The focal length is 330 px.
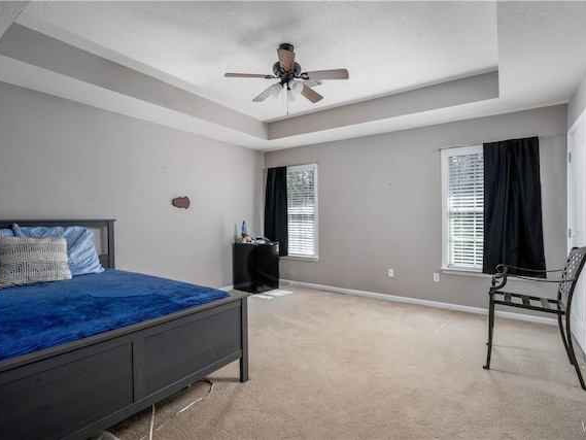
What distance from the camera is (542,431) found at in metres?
1.79

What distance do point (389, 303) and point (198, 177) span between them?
3.21m

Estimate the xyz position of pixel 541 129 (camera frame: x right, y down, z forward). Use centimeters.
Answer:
(273, -100, 352)

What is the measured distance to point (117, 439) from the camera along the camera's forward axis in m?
1.79

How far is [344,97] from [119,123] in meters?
2.69

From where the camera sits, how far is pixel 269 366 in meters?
2.62

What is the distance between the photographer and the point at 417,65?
3164 millimetres

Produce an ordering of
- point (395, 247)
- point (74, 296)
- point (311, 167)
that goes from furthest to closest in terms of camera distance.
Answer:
point (311, 167), point (395, 247), point (74, 296)

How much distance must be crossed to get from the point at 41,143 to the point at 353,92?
332 cm

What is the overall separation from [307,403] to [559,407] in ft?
5.17

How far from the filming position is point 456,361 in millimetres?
2665

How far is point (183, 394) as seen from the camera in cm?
224

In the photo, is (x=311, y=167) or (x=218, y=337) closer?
(x=218, y=337)

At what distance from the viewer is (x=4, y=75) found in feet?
9.38

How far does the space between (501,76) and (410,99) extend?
43.2 inches

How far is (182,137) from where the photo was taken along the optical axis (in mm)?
4519

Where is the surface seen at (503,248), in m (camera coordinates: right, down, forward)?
(2.42, 0.33, 3.71)

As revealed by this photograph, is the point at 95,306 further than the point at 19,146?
No

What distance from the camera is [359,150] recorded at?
4.87m

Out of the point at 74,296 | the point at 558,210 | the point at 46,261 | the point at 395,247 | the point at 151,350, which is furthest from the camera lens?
the point at 395,247

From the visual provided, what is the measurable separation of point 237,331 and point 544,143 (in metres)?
3.73

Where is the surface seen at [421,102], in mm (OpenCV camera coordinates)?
(1481, -1348, 3715)

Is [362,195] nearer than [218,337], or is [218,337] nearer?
[218,337]
